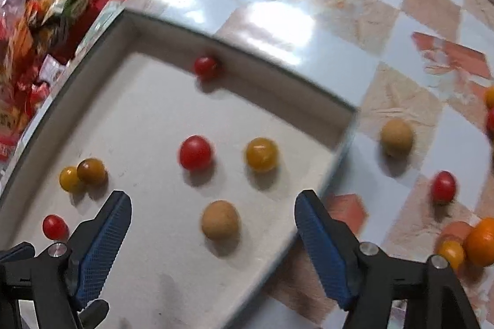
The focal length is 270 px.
Does the red tomato at (195,151) fit in 0.38 in of space side to side?
(a) No
(b) Yes
-> a
Can you tell how far the red tomato at (195,151) is from the camera?
(a) 4 in
(b) 7 in
-> b
How far should the jaws open to grab the tan round fruit at (219,219)?
(a) 1 in
(b) 4 in
(c) 2 in
-> a
Hey, which is nearer the camera, the shallow white tray or the tan round fruit at (219,219)?
(a) the shallow white tray
(b) the tan round fruit
-> b
